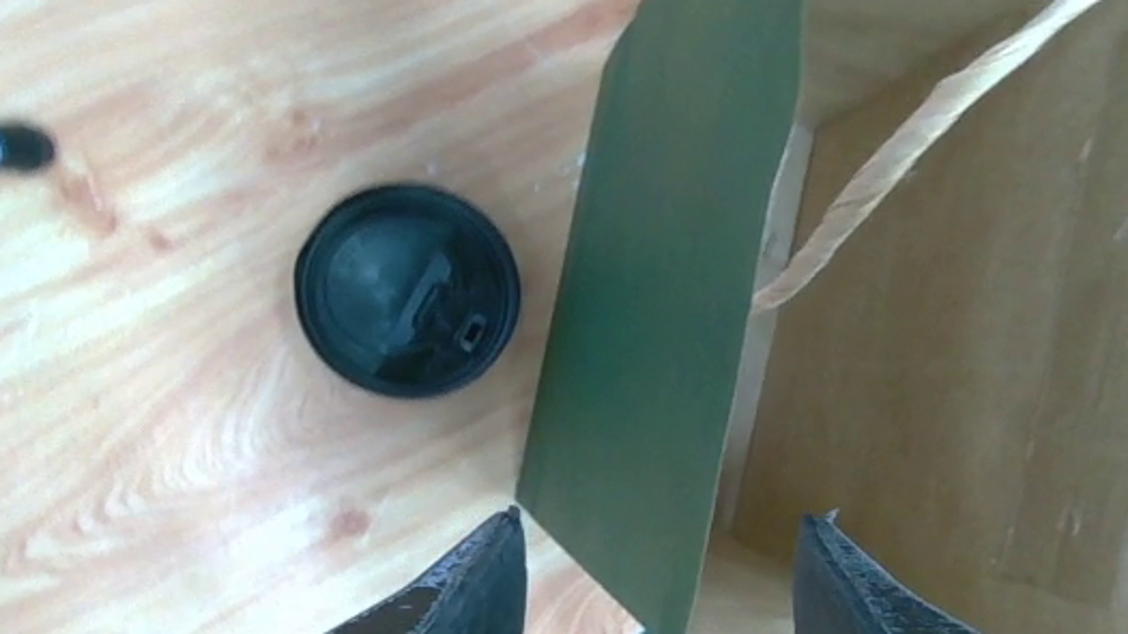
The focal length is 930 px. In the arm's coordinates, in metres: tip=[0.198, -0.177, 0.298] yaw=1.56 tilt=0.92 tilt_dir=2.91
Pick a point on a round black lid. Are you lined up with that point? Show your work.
Round black lid: at (407, 269)
Where the gripper would land if it went straight down: (489, 461)
Offset right in the image ≈ -0.037 m
Offset up in the image ≈ 0.084 m
Image right, in the arm's axes = (cos(yaw), sin(yaw)) = (cos(1.56), sin(1.56)) = (0.011, 1.000)
Image up, in the arm's axes = (-sin(yaw), cos(yaw)) = (-1.000, 0.011)
Move = offset right × image right + offset up × image up = -0.037 × (0.011, 1.000) + 0.084 × (-1.000, 0.011) = (-0.084, -0.036) m
Target = tip + move = (0.198, -0.177) + (-0.084, -0.036) = (0.114, -0.213) m
Distance to move = √((-0.084)² + (-0.036)²) = 0.091 m
Lined up (within 0.02 m)? 0.091 ≥ 0.02, so no
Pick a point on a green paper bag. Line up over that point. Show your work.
Green paper bag: at (937, 402)
Where the gripper would land if it went straight down: (489, 461)
Offset right in the image ≈ 0.128 m
Offset up in the image ≈ 0.025 m
Image right, in the arm's axes = (cos(yaw), sin(yaw)) = (cos(1.56), sin(1.56)) = (0.011, 1.000)
Image up, in the arm's axes = (-sin(yaw), cos(yaw)) = (-1.000, 0.011)
Move = offset right × image right + offset up × image up = 0.128 × (0.011, 1.000) + 0.025 × (-1.000, 0.011) = (-0.024, 0.128) m
Target = tip + move = (0.198, -0.177) + (-0.024, 0.128) = (0.174, -0.049) m
Distance to move = √((-0.024)² + 0.128²) = 0.130 m
Lined up before moving (within 0.02 m)? 0.130 ≥ 0.02, so no
